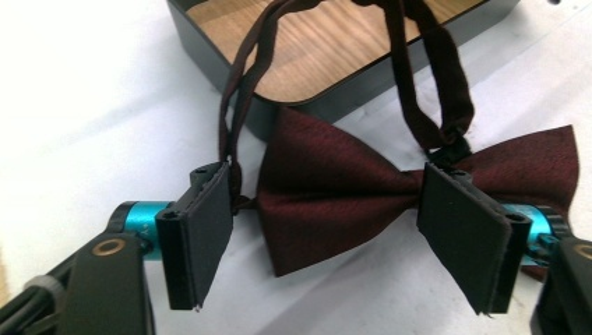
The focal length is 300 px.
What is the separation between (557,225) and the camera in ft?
0.23

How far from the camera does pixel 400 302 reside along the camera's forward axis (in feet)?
0.36

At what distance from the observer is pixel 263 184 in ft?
0.33

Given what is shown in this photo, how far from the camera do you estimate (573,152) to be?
9.9 cm

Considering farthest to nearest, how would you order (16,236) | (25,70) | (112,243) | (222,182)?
1. (25,70)
2. (16,236)
3. (222,182)
4. (112,243)

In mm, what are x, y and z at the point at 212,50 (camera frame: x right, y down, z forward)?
(-33, -47, 121)

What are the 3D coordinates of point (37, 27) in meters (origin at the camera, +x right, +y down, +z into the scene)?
(-0.135, -0.073, 0.156)

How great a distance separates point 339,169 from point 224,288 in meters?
0.06

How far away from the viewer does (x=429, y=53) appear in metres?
0.12

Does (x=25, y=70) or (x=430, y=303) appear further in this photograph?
(x=25, y=70)

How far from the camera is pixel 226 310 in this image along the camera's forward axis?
105 millimetres

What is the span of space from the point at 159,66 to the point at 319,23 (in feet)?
0.28

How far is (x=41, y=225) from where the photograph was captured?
4.44 inches

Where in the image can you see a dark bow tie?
(349, 191)

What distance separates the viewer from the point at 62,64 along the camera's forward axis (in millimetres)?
147

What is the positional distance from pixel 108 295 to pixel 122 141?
3.90 inches

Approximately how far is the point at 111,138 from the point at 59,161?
0.069 feet

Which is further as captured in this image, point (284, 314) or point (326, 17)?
point (326, 17)
